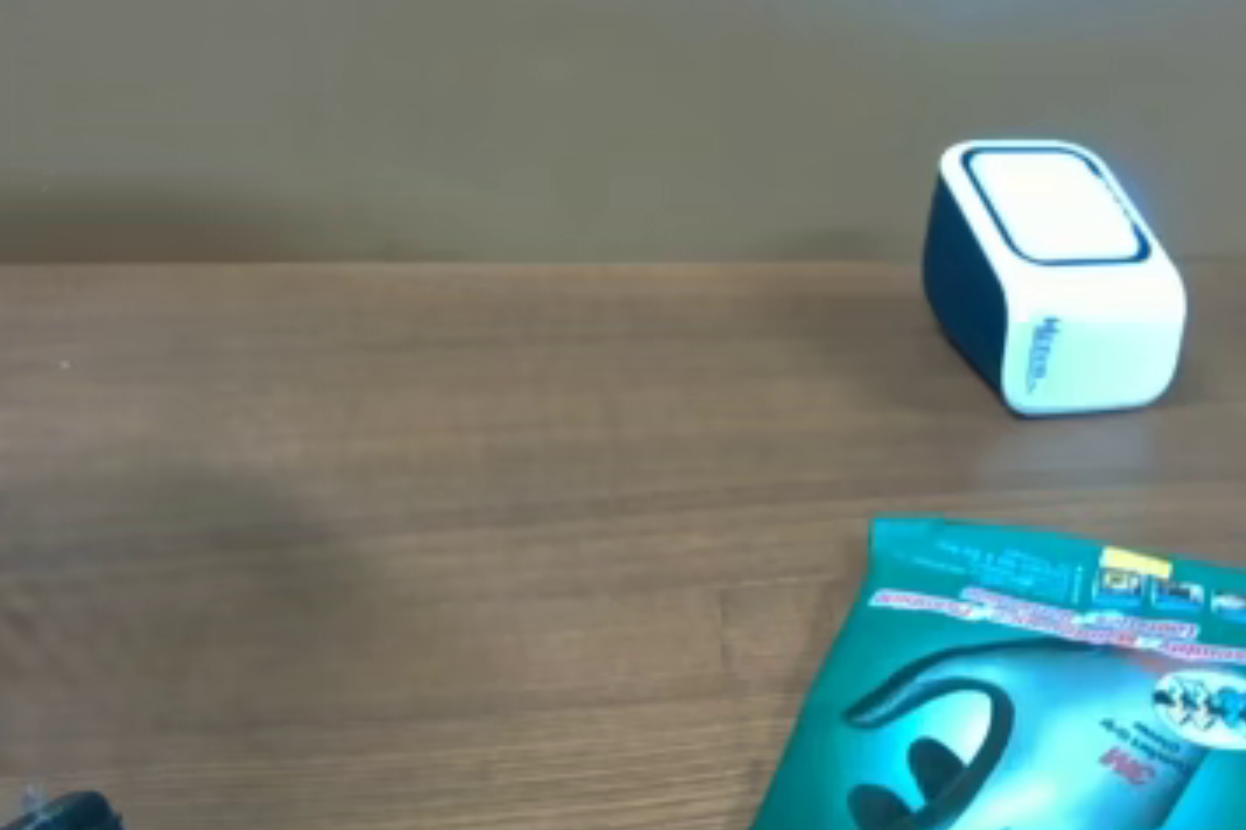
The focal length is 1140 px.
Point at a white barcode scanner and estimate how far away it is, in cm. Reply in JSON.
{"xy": [1051, 278], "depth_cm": 47.9}
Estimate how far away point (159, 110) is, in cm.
53.3
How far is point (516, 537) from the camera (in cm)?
39.9
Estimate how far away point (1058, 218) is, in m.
0.507
